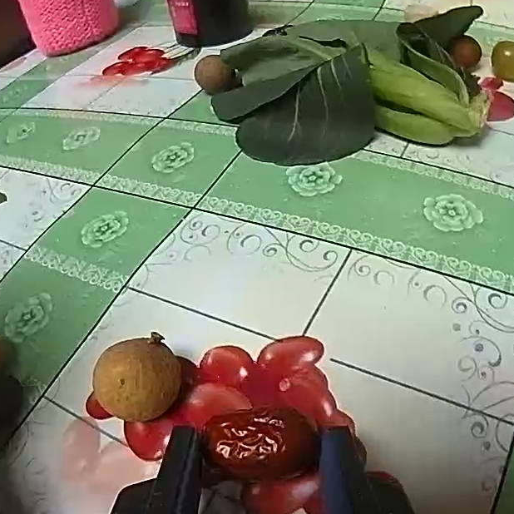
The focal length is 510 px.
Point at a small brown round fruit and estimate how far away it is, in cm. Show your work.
Position in the image: (138, 373)
Edges: (93, 391), (181, 370)
Span in the image = √((181 - 93)² + (391 - 370)²) = 90 px
True span ≈ 2.5 cm
Depth = focal length · true span / span in the image = 510 · 2.5 / 90 = 14.2 cm
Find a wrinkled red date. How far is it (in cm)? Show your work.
Position in the image: (254, 444)
Edges: (259, 409), (265, 480)
Span in the image = √((265 - 259)² + (480 - 409)²) = 71 px
True span ≈ 1.7 cm
Depth = focal length · true span / span in the image = 510 · 1.7 / 71 = 12.2 cm
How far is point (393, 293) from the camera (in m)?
0.161
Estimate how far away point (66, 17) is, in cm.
34.4
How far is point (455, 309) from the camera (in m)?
0.154
